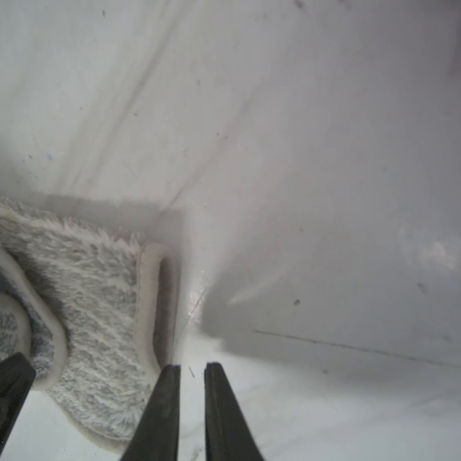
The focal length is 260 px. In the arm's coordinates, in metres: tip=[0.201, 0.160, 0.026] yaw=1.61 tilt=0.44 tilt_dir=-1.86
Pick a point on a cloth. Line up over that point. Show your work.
Cloth: pixel (52, 285)
Spot straight below the gripper: (208, 350)
Offset right in the image ≈ -0.067 m
Offset up in the image ≈ 0.021 m
Image right, in the arm's axes = (cos(yaw), sin(yaw)) = (cos(1.61), sin(1.61)) = (-0.039, 0.999)
Image up, in the arm's axes = (-sin(yaw), cos(yaw)) = (-0.999, -0.039)
Move = offset right * image right + offset up * image up = -0.067 * (-0.039, 0.999) + 0.021 * (-0.999, -0.039) = (-0.018, -0.068) m
New position = tip + move = (0.201, 0.160) + (-0.018, -0.068) = (0.183, 0.092) m
Length of the move = sqrt((-0.018)^2 + (-0.068)^2) = 0.070 m
Lined up before moving (within 0.02 m)? 0.070 >= 0.02, so no
